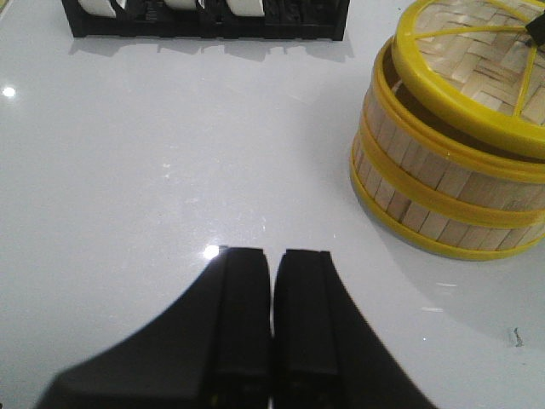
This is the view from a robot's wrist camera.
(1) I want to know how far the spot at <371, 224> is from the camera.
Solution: 42.2 centimetres.
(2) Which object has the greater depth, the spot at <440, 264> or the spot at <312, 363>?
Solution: The spot at <440, 264>.
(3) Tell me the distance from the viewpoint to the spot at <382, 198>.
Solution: 40.8 centimetres.
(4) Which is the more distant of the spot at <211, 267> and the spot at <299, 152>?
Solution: The spot at <299, 152>.
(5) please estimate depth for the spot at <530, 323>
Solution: 36.2 centimetres.
